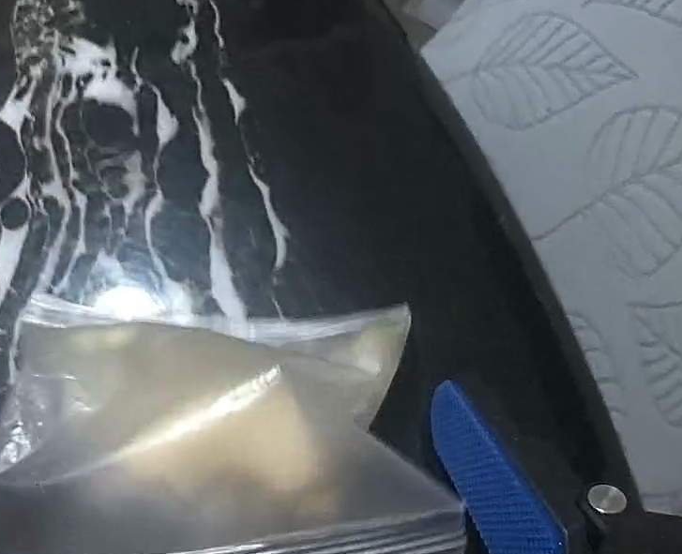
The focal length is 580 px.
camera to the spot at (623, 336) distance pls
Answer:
33.5 centimetres
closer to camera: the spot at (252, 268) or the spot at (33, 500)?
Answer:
The spot at (33, 500)
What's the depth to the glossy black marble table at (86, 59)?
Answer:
18.0 centimetres
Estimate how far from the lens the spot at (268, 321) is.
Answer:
13.8 centimetres
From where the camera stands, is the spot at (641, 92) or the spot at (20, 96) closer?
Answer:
The spot at (20, 96)
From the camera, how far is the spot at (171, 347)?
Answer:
12.6 centimetres
